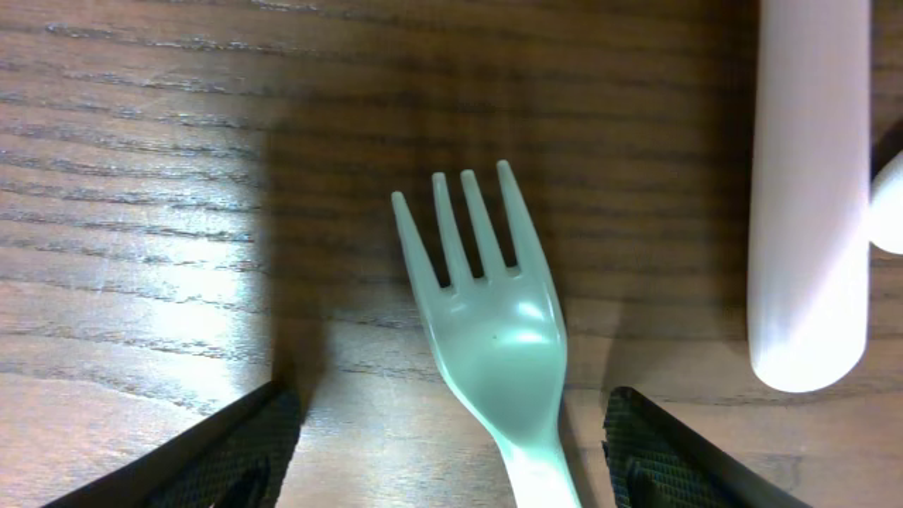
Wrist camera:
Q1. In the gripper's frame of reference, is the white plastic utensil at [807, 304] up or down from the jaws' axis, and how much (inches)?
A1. up by 1.0 inches

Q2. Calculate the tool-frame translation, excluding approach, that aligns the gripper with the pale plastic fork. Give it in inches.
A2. right by 0.3 inches; up by 1.0 inches

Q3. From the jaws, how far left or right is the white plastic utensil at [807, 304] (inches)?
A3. right by 2.7 inches

